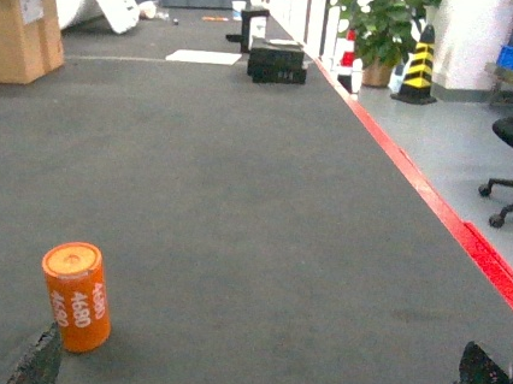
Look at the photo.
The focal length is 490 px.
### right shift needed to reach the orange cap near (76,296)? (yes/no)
no

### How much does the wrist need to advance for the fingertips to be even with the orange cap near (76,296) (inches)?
8.7 in

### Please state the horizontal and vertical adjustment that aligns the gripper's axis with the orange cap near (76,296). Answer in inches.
4.2 in left, 6.3 in down

